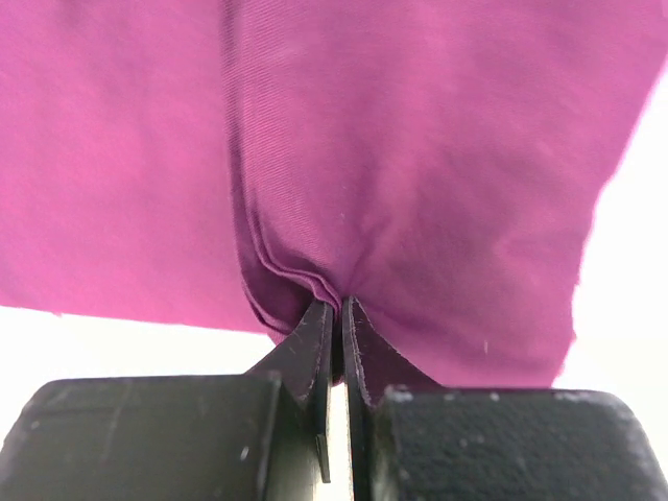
Q: Along the optical axis, what's the offset from the surface at 208,189 to the surface at 156,336?
a) 3 cm
b) 5 cm
c) 8 cm
A: b) 5 cm
Q: Relative to the camera, is the surface at 504,67 farther off than the surface at 356,349?
a) Yes
b) No
A: a) Yes
Q: the depth at the surface at 16,238?
a) 18 cm
b) 9 cm
c) 2 cm
d) 5 cm
A: a) 18 cm
Q: Which is closer to the camera if you compare the surface at 321,240 and the surface at 74,317?
a) the surface at 74,317
b) the surface at 321,240
A: b) the surface at 321,240
Q: How far is the surface at 208,189 away from the surface at 156,336?
a) 4 cm
b) 19 cm
c) 9 cm
A: c) 9 cm
